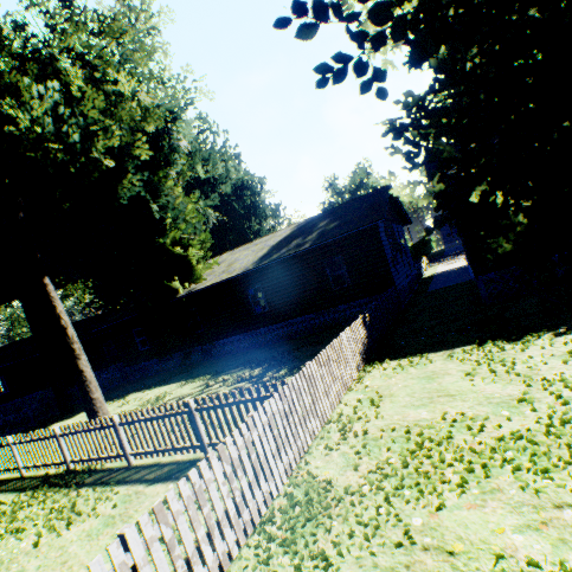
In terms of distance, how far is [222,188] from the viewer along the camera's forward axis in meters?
36.6

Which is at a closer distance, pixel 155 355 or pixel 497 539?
pixel 497 539

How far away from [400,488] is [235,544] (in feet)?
7.20

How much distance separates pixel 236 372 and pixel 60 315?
7755 millimetres

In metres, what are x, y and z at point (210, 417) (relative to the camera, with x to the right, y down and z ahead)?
(-1.63, 2.81, 7.75)

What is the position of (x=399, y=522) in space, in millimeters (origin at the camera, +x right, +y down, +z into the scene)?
(1286, 2701, 4142)

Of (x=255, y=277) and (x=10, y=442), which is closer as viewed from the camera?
(x=10, y=442)

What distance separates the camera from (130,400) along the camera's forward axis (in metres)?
18.3

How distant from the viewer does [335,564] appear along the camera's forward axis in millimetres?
3782

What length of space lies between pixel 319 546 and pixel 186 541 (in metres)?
1.52

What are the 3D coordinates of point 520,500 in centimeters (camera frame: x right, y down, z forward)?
(249, 230, 398)

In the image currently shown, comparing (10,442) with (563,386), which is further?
(10,442)

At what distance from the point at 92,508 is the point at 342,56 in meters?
8.31

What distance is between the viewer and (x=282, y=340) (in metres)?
22.0

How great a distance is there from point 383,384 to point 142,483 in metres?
5.84

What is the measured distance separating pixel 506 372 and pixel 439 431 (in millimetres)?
2463

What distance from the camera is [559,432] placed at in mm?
4903

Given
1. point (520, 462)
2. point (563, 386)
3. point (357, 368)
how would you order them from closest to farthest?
1. point (520, 462)
2. point (563, 386)
3. point (357, 368)

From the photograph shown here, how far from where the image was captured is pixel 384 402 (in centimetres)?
789

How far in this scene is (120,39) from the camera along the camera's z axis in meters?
20.3

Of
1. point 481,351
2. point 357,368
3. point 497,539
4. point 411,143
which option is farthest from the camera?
point 357,368

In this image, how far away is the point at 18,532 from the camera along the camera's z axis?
22.4 feet

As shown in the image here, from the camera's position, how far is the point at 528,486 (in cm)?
416
